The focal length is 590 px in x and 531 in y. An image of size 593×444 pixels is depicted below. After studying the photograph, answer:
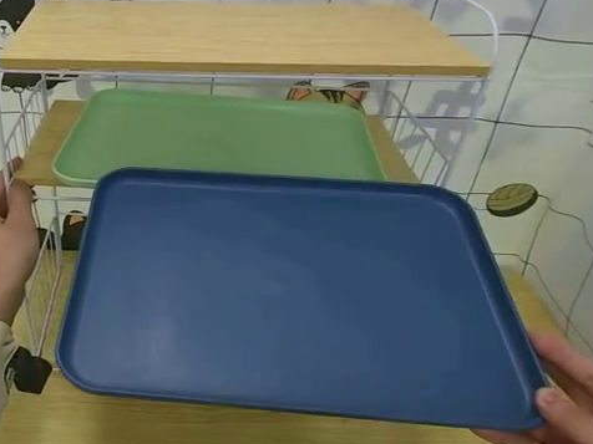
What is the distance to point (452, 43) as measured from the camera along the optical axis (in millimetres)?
551

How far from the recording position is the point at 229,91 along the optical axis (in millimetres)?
703

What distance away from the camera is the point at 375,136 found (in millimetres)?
643

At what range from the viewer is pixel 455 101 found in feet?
2.582

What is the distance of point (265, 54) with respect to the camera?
483mm

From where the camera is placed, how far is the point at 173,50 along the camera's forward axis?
473 millimetres

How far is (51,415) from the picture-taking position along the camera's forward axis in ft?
2.056

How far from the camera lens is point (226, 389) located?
377 mm

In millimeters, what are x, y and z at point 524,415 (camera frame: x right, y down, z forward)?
(130, 127, 405)

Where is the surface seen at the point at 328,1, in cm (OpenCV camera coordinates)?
(3.5, -26.2, 64.4)

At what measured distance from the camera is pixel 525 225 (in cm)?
91.7
